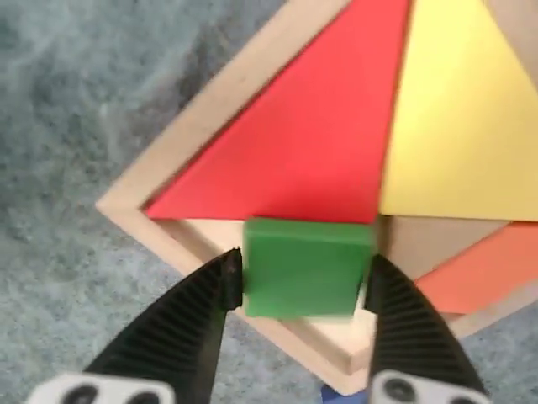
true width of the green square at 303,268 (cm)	3.9
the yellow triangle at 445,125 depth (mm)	103
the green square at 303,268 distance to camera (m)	0.118
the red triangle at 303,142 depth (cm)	10.7
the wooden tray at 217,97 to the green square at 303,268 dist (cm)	5.7
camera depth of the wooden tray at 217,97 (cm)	10.4
